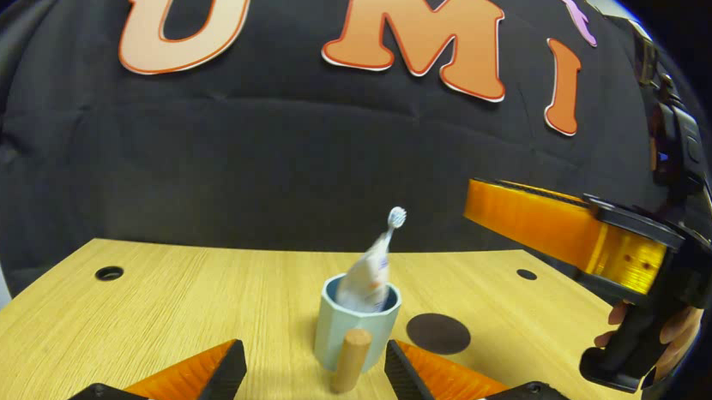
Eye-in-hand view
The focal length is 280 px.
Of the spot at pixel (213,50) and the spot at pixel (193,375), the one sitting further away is the spot at pixel (213,50).
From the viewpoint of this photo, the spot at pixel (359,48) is 16.4 inches away.
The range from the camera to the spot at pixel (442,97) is 19.1 inches.
